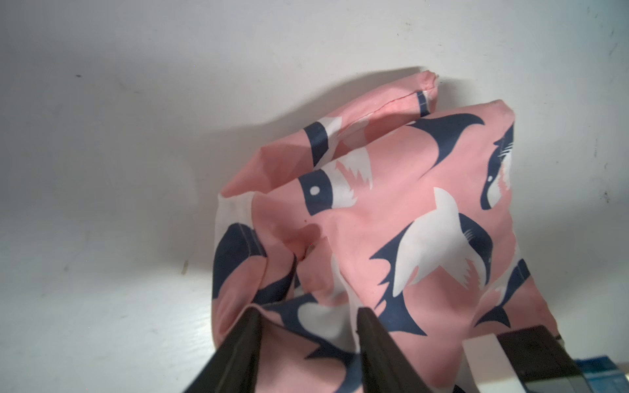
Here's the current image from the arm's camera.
* **more remote of the spot at pixel (425,28) and the spot at pixel (164,322):** the spot at pixel (425,28)
* **camera range to the spot at pixel (89,301):** 11 centimetres
* **the spot at pixel (326,112) distance from viewpoint:** 15 centimetres
* **the spot at pixel (169,113) observed depth:** 12 centimetres
* **distance camera to the spot at pixel (156,15):** 11 centimetres
* **line length the spot at pixel (333,154) to the spot at pixel (326,112):** 3 centimetres
* **camera-to-spot at pixel (333,154) distance:** 14 centimetres
